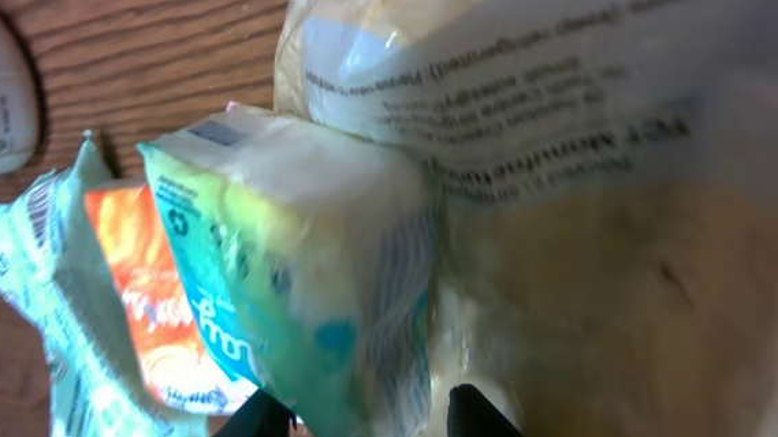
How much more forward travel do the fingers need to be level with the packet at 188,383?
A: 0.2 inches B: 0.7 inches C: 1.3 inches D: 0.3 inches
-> C
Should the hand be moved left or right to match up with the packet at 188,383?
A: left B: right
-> A
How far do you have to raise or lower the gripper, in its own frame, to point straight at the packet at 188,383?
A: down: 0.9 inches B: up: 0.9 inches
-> A
